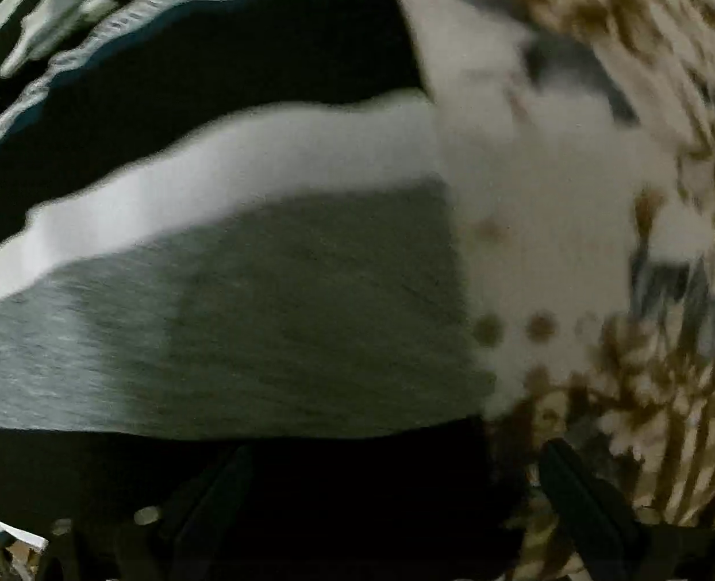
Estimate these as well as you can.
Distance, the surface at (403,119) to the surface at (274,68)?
~0.059 m
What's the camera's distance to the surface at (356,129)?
~0.120 m
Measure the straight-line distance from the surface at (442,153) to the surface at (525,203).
~0.036 m
